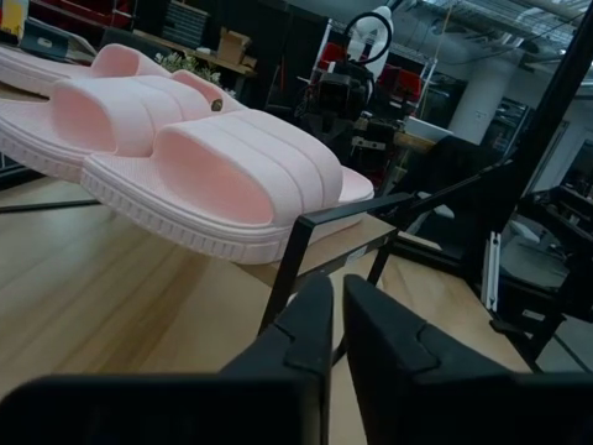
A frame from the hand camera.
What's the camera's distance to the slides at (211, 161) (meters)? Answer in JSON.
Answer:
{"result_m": 0.202}
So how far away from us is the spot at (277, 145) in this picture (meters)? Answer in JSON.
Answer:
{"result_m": 0.231}
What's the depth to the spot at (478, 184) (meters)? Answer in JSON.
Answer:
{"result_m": 0.762}
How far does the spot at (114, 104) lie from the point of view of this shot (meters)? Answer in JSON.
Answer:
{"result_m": 0.238}
